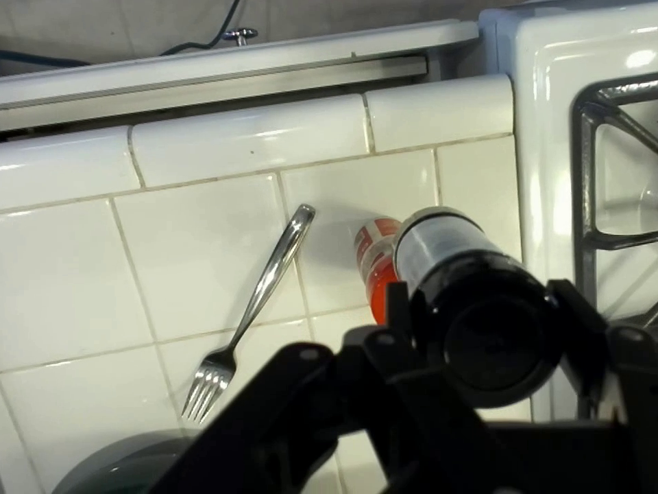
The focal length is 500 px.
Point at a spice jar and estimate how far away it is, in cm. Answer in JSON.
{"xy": [437, 243], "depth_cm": 18.6}
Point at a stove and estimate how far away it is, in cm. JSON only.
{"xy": [543, 158], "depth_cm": 37.5}
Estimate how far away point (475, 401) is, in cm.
15.1
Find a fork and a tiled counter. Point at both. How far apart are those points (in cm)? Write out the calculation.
Fork: at (262, 296), depth ≈ 36.2 cm
Tiled counter: at (201, 254), depth ≈ 35.4 cm
Gap across the image ≈ 5.1 cm
Depth gap = 36.2 − 35.4 = 0.8 cm
Total distance = √(gap across the image² + depth gap²) = √(5.1² + 0.8²) = 5.2 cm
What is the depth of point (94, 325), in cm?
35.7
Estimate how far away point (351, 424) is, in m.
0.119
